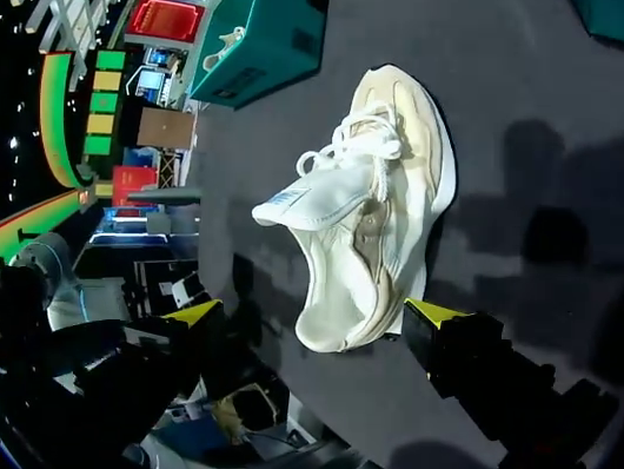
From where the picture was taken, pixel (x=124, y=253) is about 440.0 cm away.
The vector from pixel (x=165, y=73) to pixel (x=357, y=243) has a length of 741.8 cm.
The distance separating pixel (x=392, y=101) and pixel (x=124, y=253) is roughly 600.4 cm.
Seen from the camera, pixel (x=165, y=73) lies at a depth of 479.2 cm.
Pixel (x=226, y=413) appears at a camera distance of 164.6 cm.
